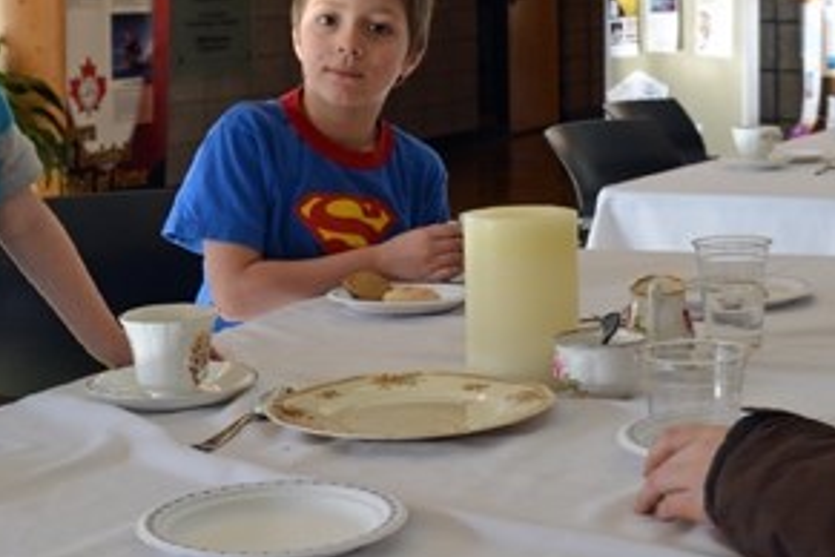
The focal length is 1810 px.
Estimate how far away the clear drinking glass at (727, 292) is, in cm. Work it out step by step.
Edges: (748, 235), (748, 350)
Actual size: about 10.9 cm
Size in the image = 350 - 235 = 115 px
Depth = focal length * actual size / size in the image = 1810 * 10.9 / 115 = 171.6 cm
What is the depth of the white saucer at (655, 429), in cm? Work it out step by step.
Edges: (629, 453), (740, 414)
Actual size: about 8.7 cm
Size in the image = sqrt((740 - 629)^2 + (453 - 414)^2) = 118 px
Depth = focal length * actual size / size in the image = 1810 * 8.7 / 118 = 133.4 cm
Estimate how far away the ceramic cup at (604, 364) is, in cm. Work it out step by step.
Edges: (553, 360), (644, 360)
Actual size: about 7.6 cm
Size in the image = 644 - 553 = 91 px
Depth = focal length * actual size / size in the image = 1810 * 7.6 / 91 = 151.2 cm
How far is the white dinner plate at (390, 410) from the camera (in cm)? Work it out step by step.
Edges: (263, 406), (552, 406)
Actual size: about 22.9 cm
Size in the image = 552 - 263 = 289 px
Depth = focal length * actual size / size in the image = 1810 * 22.9 / 289 = 143.4 cm
